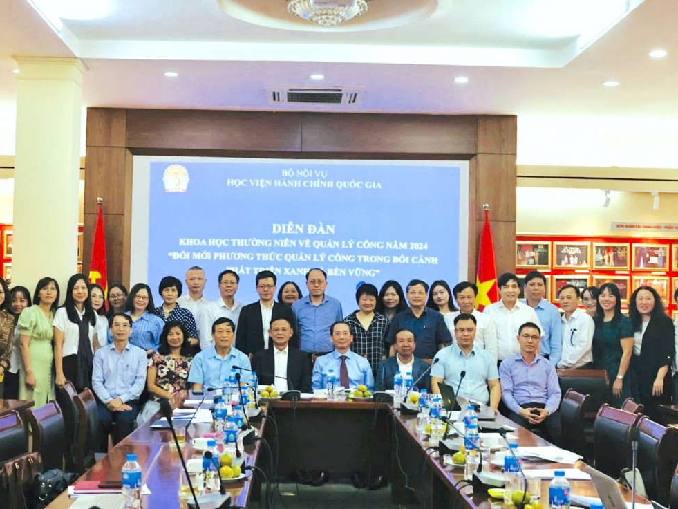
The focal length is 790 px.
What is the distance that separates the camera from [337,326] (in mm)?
5629

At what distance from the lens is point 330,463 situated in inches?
207

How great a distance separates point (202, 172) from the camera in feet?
26.2

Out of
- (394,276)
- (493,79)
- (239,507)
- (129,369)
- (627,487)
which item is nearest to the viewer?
(239,507)

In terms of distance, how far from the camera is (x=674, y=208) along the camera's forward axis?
34.2 ft

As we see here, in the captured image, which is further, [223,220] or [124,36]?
[223,220]

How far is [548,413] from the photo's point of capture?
5.22 m

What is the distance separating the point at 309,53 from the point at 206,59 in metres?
0.81

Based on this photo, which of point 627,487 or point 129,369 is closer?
point 627,487

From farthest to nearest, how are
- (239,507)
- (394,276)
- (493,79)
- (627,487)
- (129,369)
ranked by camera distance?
(394,276), (493,79), (129,369), (627,487), (239,507)

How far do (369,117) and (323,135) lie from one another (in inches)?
19.3

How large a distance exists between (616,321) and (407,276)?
2.24m

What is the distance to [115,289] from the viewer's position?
6.59m

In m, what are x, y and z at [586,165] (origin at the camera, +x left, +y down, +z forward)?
(-3.06, -1.10, 9.77)

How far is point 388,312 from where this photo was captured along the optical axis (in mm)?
6400

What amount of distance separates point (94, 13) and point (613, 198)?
7092 millimetres

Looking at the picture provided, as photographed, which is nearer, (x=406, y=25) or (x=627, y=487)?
(x=627, y=487)

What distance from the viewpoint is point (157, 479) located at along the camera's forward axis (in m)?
2.92

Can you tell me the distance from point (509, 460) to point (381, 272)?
5.16 metres

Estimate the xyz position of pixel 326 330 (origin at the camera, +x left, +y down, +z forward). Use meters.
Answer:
(0.10, 0.60, 6.28)

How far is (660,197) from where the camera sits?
10375 millimetres

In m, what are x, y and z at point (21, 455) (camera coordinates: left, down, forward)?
(1.26, 0.80, 3.16)

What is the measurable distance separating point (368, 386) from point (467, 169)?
3083mm
